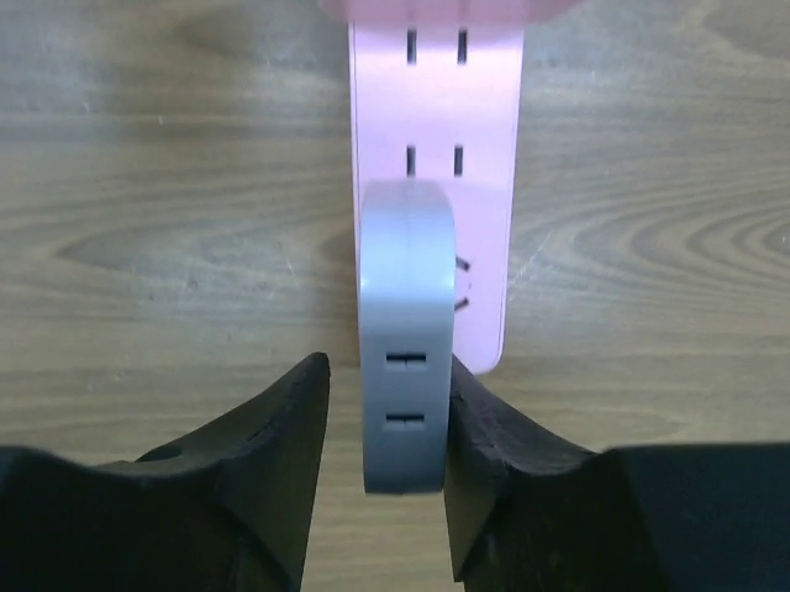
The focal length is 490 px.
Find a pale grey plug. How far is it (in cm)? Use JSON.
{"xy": [404, 284], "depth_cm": 8.5}
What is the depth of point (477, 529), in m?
0.074
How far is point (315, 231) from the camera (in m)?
0.164
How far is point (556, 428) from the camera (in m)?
0.194
